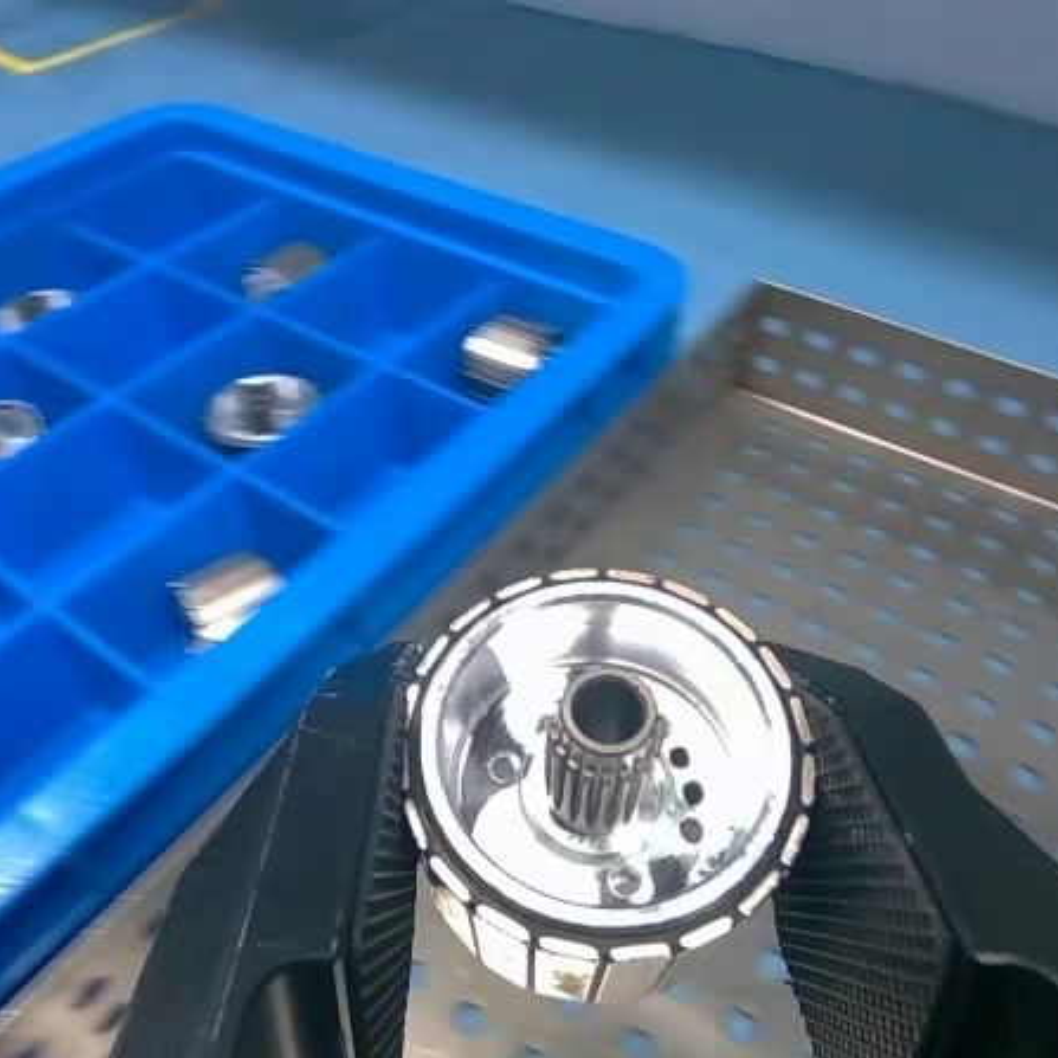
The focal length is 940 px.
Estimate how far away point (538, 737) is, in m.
0.08
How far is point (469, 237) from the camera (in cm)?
32.1
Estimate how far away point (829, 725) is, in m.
0.07
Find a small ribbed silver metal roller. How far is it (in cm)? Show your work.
Pixel: (611, 763)
Edge pixels: (434, 898), (761, 644)
Apparent size = √((761 − 434)² + (898 − 644)²) = 414 px
True size ≈ 3.5 cm
Distance = focal length × true size ÷ apparent size = 940 × 3.5 ÷ 414 = 7.9 cm
